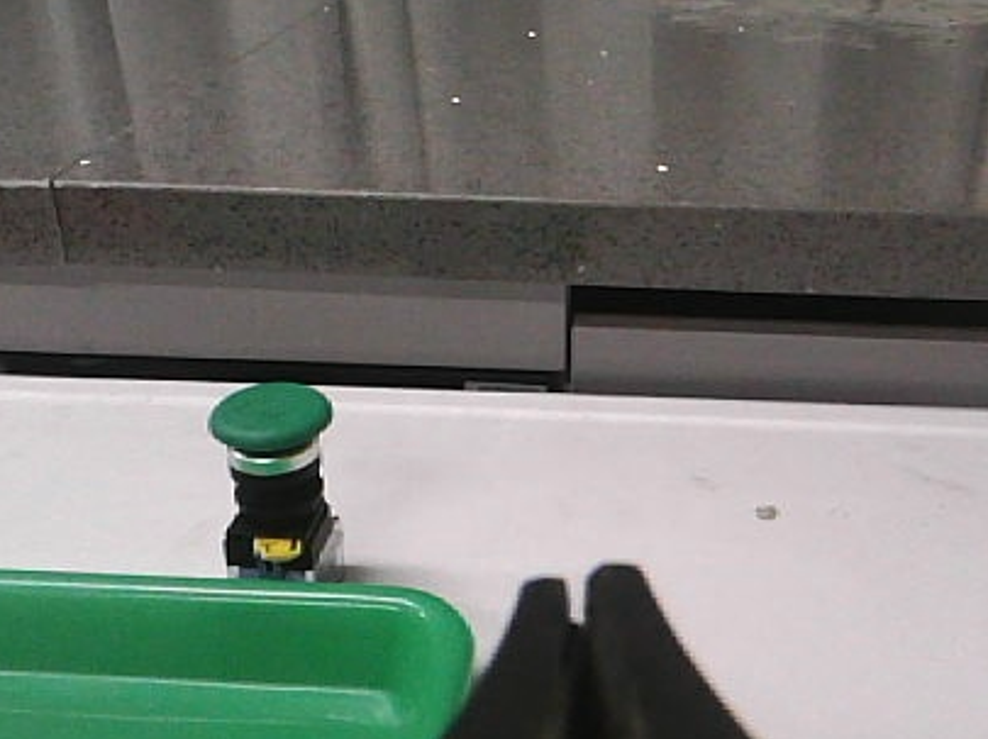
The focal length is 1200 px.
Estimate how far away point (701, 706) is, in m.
0.087
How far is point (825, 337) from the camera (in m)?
0.544
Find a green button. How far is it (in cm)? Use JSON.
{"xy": [267, 418], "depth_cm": 38.1}
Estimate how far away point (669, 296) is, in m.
0.547
